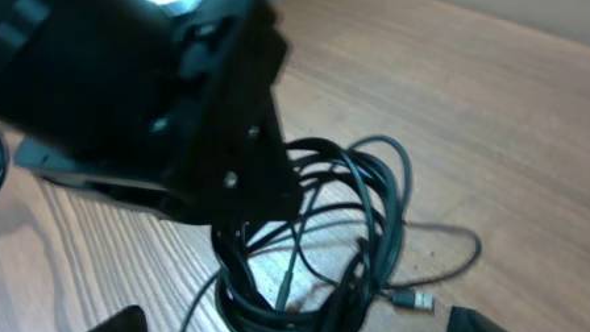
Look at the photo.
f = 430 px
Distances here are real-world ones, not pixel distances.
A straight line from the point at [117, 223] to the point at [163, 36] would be 342 mm long.
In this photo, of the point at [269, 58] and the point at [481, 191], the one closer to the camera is the point at [269, 58].
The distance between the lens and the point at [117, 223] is 423 mm.
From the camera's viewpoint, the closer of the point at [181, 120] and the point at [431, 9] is the point at [181, 120].
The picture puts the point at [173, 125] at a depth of 111 mm.
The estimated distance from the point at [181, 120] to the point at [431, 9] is 605 mm.
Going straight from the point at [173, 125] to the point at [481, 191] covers 334 mm.
